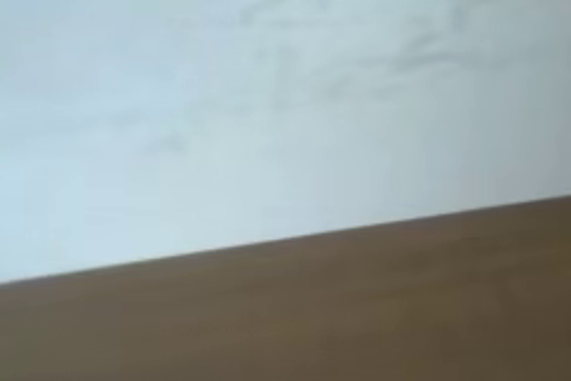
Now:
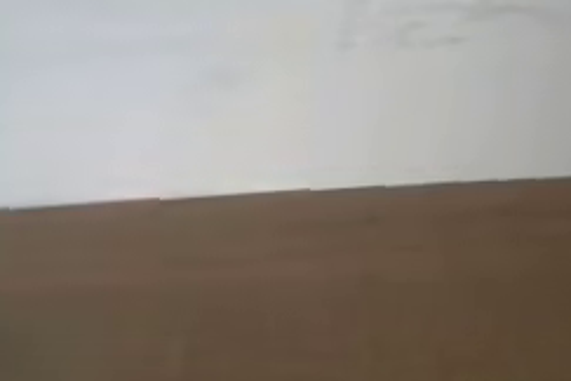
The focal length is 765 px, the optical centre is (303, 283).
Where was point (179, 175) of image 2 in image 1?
[134, 241]
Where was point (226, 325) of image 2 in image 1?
out of view
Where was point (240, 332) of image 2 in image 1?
out of view
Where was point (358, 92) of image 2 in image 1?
[299, 147]
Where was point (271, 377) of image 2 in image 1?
out of view
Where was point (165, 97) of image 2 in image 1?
[112, 170]
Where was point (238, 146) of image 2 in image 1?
[189, 209]
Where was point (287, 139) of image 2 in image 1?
[236, 198]
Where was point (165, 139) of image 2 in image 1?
[117, 209]
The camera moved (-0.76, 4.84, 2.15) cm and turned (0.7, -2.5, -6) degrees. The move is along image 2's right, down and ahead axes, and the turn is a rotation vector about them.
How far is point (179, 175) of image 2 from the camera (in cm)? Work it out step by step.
In image 1: (134, 241)
Lens distortion: small
Corrected for the turn = (134, 241) rotated by (-0.7, 2.5, 6) degrees = (174, 235)
Shift in y = 235 − 175 = 60 px
Pixels from centre = 235 − 283 = -48 px
Depth = (focal length × move down − pixels from centre × move ahead) / shift = (765 × 4.84 − (-48) × 2.15) / 60 = (3702.6 − (-103.2)) / 60 = 3805.8 / 60 = 63.4 cm
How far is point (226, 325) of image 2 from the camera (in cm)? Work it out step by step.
In image 1: out of view, so can't triangulate
Depth by eye ≈ 45.9 cm
